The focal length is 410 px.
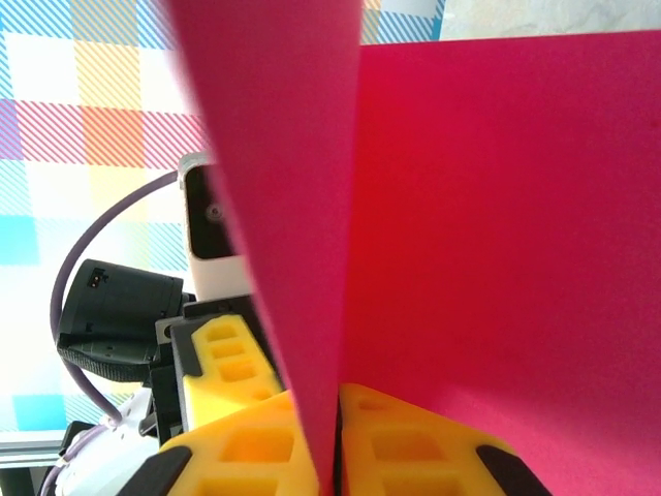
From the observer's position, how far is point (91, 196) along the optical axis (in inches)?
24.11

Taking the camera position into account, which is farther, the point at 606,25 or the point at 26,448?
the point at 26,448

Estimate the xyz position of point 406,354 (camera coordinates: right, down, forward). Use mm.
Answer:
(30, 39, 149)

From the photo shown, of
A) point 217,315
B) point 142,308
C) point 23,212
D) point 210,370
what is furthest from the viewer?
point 23,212

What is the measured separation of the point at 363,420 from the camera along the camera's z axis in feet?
0.23

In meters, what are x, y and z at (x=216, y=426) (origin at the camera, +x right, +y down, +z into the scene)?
(-0.019, 0.030, 0.069)

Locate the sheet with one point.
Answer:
[496, 207]

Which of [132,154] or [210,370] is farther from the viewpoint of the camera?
[132,154]

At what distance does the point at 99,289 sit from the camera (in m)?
0.22

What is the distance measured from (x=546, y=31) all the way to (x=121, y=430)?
488 mm

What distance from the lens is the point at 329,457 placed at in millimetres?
67

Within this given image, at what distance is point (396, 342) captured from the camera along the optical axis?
149mm

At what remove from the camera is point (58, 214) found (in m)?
0.61

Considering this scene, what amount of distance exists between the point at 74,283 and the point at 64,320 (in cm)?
2.0

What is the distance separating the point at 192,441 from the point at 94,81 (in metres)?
0.65

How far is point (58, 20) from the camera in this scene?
0.54 meters

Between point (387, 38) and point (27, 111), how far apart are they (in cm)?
53.4

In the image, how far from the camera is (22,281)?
24.72 inches
